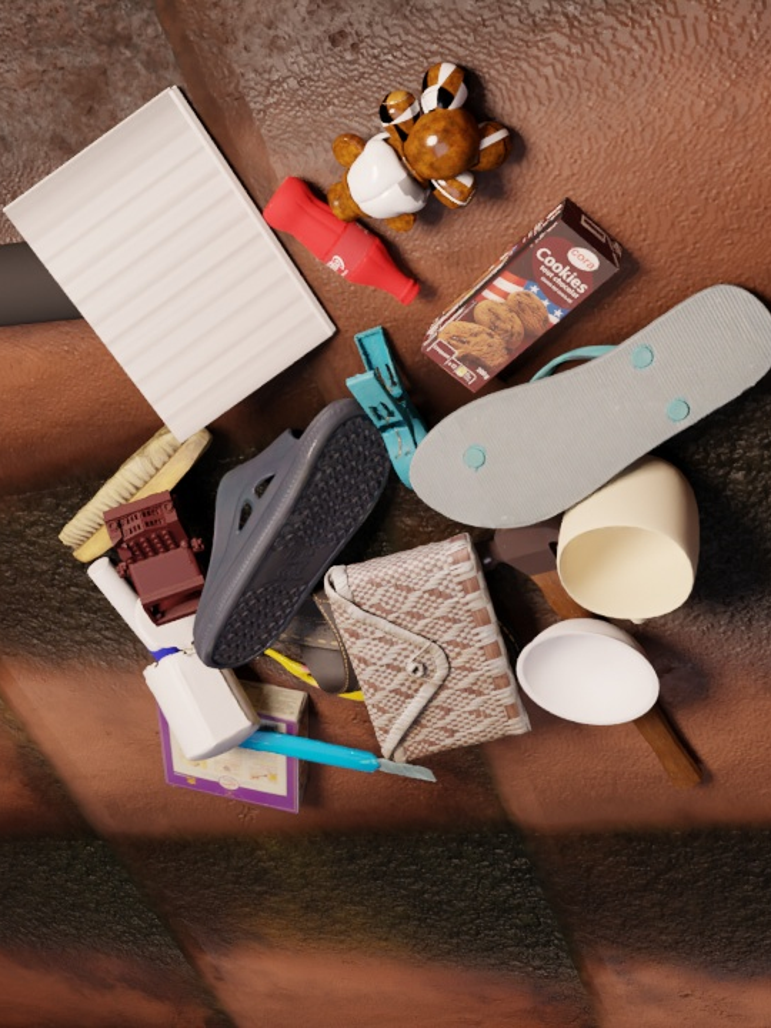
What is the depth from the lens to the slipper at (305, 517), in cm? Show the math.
Edges: (361, 406), (193, 640)
Actual size parallel to the image plane ≈ 23.1 cm
Size in the image = √((361 − 193)² + (640 − 406)²) = 288 px
Focal length ≈ 1310 px
Distance from the camera = focal length × actual size / size in the image = 1310 × 23.1 / 288 = 105.1 cm
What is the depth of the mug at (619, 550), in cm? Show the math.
Edges: (641, 459), (640, 622)
Actual size parallel to the image plane ≈ 12.0 cm
Size in the image = √((641 − 640)² + (622 − 459)²) = 163 px
Distance from the camera = focal length × actual size / size in the image = 1310 × 12.0 / 163 = 96.4 cm
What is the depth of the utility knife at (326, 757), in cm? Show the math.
Edges: (248, 738), (435, 777)
Actual size parallel to the image plane ≈ 17.9 cm
Size in the image = √((435 − 248)² + (777 − 738)²) = 191 px
Distance from the camera = focal length × actual size / size in the image = 1310 × 17.9 / 191 = 122.8 cm
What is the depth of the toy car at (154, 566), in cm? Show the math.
Edges: (139, 498), (181, 618)
Actual size parallel to the image plane ≈ 10.6 cm
Size in the image = √((181 − 139)² + (618 − 498)²) = 127 px
Distance from the camera = focal length × actual size / size in the image = 1310 × 10.6 / 127 = 109.3 cm
